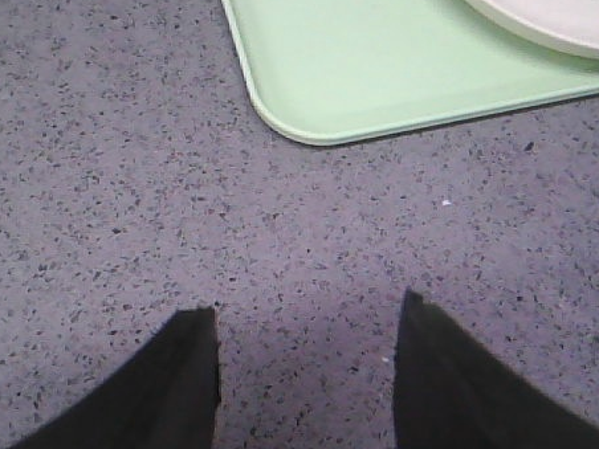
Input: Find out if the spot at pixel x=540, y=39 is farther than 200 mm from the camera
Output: Yes
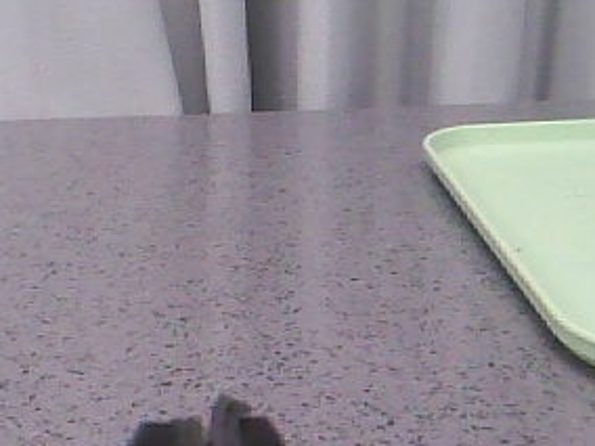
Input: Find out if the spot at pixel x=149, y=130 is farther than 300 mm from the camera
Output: Yes
